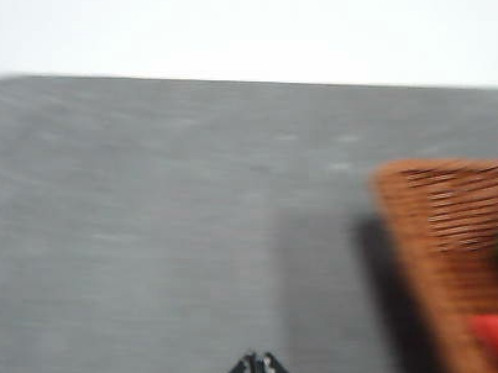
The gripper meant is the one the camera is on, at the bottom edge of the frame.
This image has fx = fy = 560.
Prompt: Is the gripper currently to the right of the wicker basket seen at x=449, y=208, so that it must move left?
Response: No.

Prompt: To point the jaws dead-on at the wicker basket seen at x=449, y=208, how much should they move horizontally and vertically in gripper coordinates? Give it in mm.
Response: It's 130mm to the right and 31mm down in the gripper's frame.

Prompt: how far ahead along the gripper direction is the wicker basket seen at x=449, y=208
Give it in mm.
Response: 259mm more.

